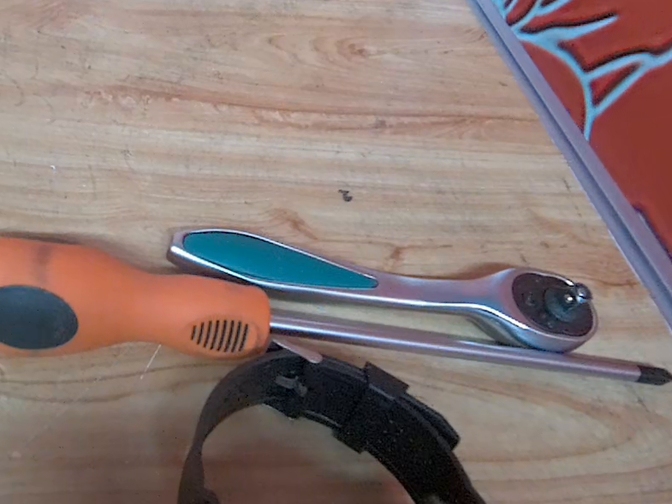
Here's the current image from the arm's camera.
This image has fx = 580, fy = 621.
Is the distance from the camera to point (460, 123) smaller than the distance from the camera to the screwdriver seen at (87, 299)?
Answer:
No.
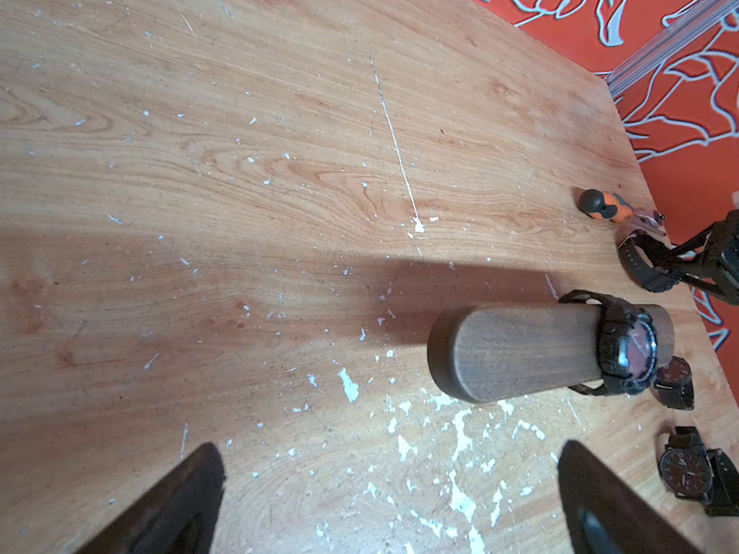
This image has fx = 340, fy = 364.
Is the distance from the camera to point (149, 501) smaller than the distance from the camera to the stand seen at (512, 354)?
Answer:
Yes.
